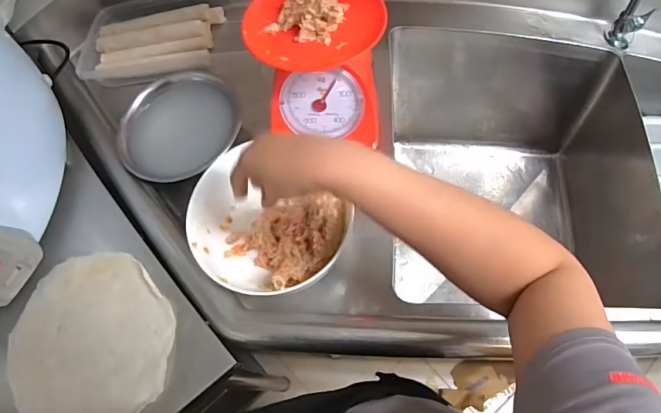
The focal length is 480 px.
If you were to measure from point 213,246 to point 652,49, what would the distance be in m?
0.805

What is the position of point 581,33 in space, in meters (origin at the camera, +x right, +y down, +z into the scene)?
(0.428, -0.304, 0.688)

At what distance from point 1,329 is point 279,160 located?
468mm

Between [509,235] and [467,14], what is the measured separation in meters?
0.510

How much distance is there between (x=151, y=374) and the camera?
473 millimetres

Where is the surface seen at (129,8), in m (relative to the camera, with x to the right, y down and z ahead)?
(-0.340, -0.360, 0.730)

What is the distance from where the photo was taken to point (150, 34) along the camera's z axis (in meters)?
0.706

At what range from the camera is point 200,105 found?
0.605 meters

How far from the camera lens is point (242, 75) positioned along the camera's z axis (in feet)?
2.441

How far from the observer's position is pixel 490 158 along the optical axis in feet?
3.324

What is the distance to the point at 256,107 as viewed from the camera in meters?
0.750

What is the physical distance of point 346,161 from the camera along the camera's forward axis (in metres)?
0.376

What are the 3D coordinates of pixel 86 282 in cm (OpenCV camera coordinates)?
(-29.9, 8.9, 52.4)

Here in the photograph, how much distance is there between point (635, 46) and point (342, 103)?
543mm

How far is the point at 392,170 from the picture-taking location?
0.375 m

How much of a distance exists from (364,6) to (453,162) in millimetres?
555

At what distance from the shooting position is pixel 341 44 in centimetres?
52.6
